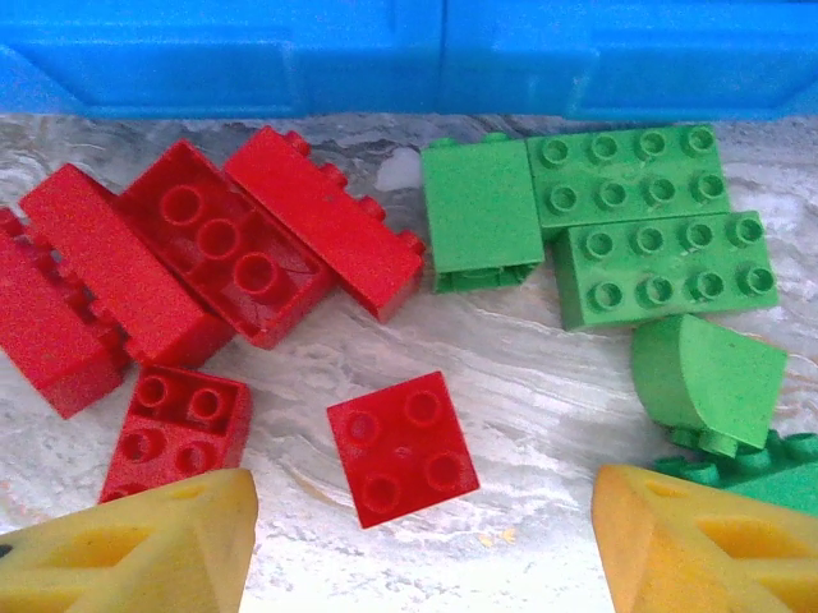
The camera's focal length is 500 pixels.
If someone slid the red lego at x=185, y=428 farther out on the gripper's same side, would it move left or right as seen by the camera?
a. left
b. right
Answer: a. left
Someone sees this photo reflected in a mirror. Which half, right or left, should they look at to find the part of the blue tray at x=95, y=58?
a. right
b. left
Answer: a. right
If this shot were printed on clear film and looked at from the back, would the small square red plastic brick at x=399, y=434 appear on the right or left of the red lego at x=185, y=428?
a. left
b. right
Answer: a. left
